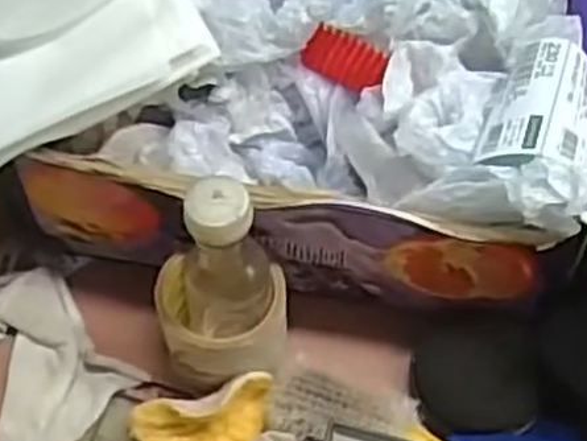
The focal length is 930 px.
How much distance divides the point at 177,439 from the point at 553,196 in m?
0.302

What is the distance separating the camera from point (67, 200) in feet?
2.282

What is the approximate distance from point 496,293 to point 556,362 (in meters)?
0.060

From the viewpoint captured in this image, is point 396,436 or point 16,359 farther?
point 16,359

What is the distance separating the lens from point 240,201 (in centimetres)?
55.0

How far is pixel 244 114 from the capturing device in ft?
2.192

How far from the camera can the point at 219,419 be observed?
65.4 cm

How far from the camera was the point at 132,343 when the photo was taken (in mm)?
746

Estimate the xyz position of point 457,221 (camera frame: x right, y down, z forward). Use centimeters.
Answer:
(10.5, 0.0, 59.3)

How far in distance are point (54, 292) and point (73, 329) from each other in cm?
3.6

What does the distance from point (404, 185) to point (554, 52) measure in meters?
0.133

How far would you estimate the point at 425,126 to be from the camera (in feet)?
1.955

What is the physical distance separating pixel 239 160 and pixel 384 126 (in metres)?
0.117

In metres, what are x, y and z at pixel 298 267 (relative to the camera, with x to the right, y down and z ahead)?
(0.004, 0.034, 0.685)

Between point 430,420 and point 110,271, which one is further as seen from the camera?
point 110,271

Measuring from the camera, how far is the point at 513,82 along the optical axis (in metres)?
0.617

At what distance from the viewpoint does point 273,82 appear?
686mm

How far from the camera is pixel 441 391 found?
0.659 metres

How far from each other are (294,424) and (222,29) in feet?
0.899

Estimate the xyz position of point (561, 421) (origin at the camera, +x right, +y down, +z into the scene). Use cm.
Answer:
(18.1, 13.5, 63.5)

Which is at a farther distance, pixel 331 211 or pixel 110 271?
pixel 110 271
